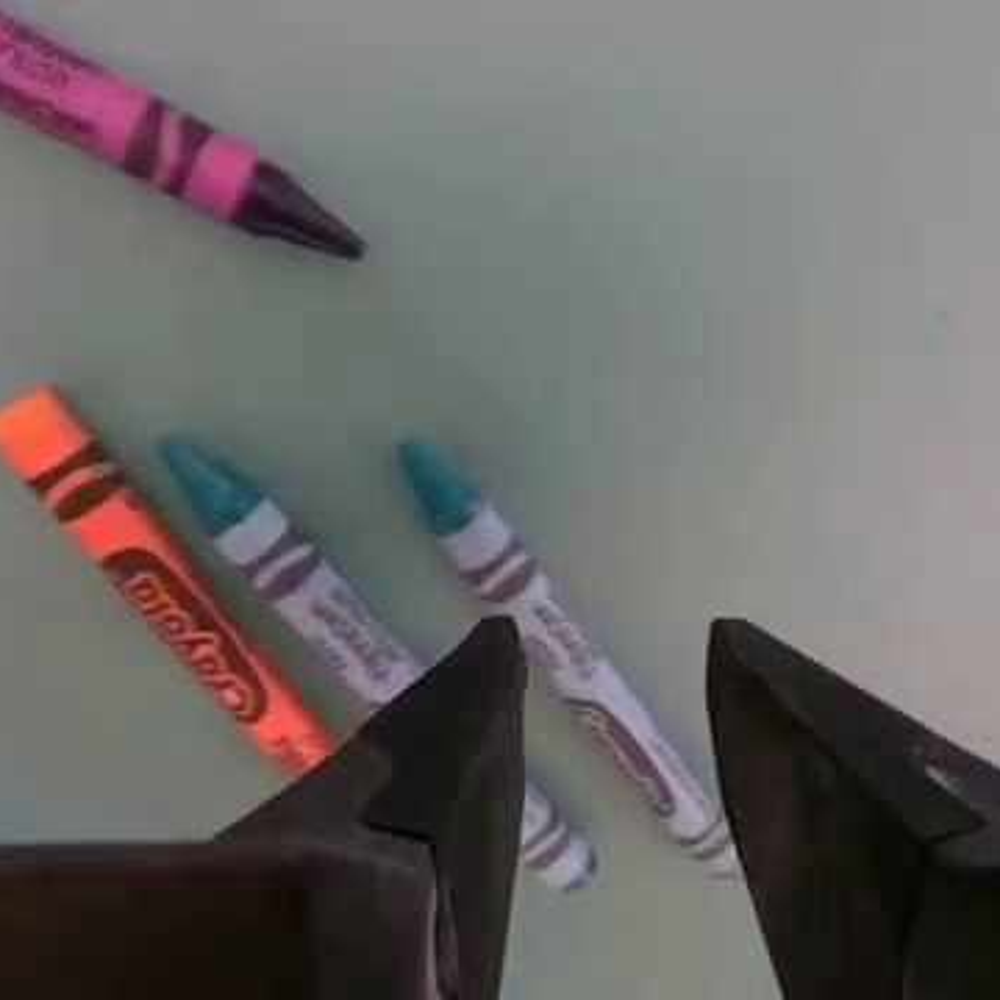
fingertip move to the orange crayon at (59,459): 6.0 cm to the left; 2.8 cm up; 0.6 cm back
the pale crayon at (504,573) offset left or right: 1.4 cm to the left
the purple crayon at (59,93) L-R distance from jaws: 5.3 cm to the left
